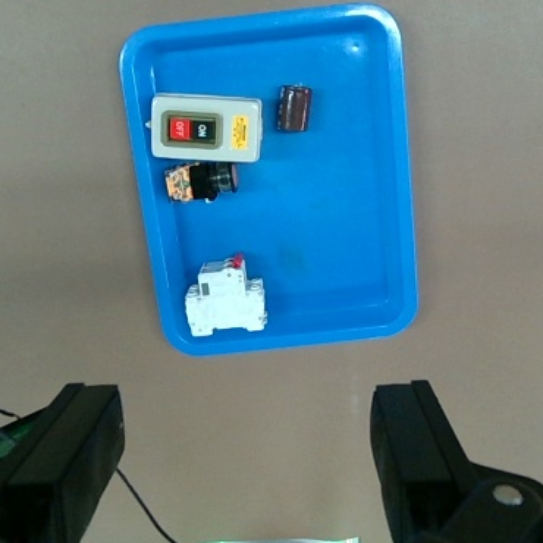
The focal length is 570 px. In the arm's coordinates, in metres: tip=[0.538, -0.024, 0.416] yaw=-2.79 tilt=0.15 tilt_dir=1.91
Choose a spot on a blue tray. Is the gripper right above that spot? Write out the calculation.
Blue tray: pixel (319, 213)
Spot straight below the gripper: (273, 163)
Offset right in the picture ≈ 0.046 m
Offset up in the picture ≈ -0.053 m
Picture right, in the arm's axes = (cos(yaw), sin(yaw)) = (cos(-2.79), sin(-2.79)) = (-0.939, -0.344)
Picture up, in the arm's axes = (-sin(yaw), cos(yaw)) = (0.344, -0.939)
Move = offset right * picture right + offset up * picture up = 0.046 * (-0.939, -0.344) + (-0.053) * (0.344, -0.939) = (-0.061, 0.034) m
Target = tip + move = (0.538, -0.024) + (-0.061, 0.034) = (0.477, 0.010) m
Length of the move = sqrt((-0.061)^2 + 0.034^2) = 0.070 m
Lined up (within 0.02 m)? 0.070 >= 0.02, so no
